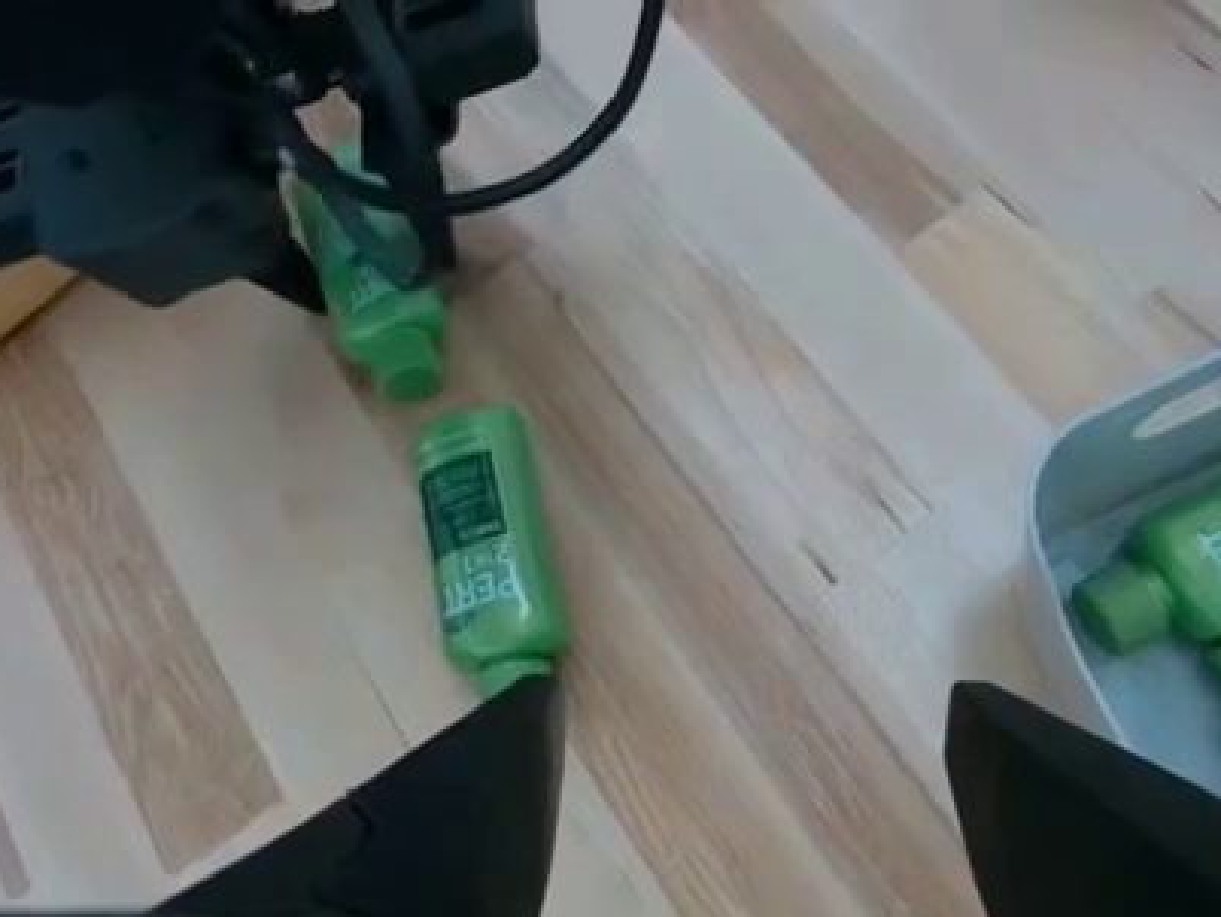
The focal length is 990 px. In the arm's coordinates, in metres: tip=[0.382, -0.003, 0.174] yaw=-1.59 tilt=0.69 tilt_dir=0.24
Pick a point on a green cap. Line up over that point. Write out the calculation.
Green cap: pixel (1125, 602)
Going straight down, the gripper lands at: (837, 809)
Gap right in the image ≈ 0.079 m
Gap up in the image ≈ 0.052 m
Image right, in the arm's axes = (cos(yaw), sin(yaw)) = (cos(-1.59), sin(-1.59)) = (-0.019, -1.000)
Image up, in the arm's axes = (-sin(yaw), cos(yaw)) = (1.000, -0.019)
Move = gap right · image right + gap up · image up = 0.079 · (-0.019, -1.000) + 0.052 · (1.000, -0.019) = (0.050, -0.080) m
Goal = tip + move = (0.382, -0.003) + (0.050, -0.080) = (0.432, -0.083) m
Distance to move = √(0.050² + (-0.080)²) = 0.094 m
Already lined up (within 0.02 m)? 0.094 ≥ 0.02, so no
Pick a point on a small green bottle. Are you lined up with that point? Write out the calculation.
Small green bottle: pixel (502, 617)
Going straight down, the gripper lands at: (837, 809)
Gap right in the image ≈ -0.094 m
Gap up in the image ≈ 0.053 m
Image right, in the arm's axes = (cos(yaw), sin(yaw)) = (cos(-1.59), sin(-1.59)) = (-0.019, -1.000)
Image up, in the arm's axes = (-sin(yaw), cos(yaw)) = (1.000, -0.019)
Move = gap right · image right + gap up · image up = -0.094 · (-0.019, -1.000) + 0.053 · (1.000, -0.019) = (0.055, 0.093) m
Goal = tip + move = (0.382, -0.003) + (0.055, 0.093) = (0.437, 0.090) m
Distance to move = √(0.055² + 0.093²) = 0.108 m
Lined up (within 0.02 m)? 0.108 ≥ 0.02, so no
